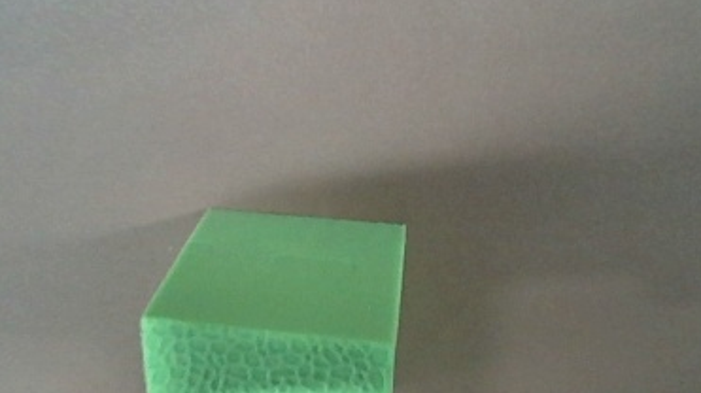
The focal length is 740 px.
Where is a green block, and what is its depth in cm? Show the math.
Location: (269, 325)
Edge pixels: (145, 360), (392, 379)
Span in pixels = sqrt((392 - 145)**2 + (379 - 360)**2) = 248 px
Real span ~ 5.7 cm
Distance = focal length * real span / span in pixels = 740 * 5.7 / 248 = 17.0 cm
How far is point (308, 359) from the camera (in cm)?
16.5
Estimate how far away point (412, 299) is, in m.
0.225
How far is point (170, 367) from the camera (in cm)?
17.1
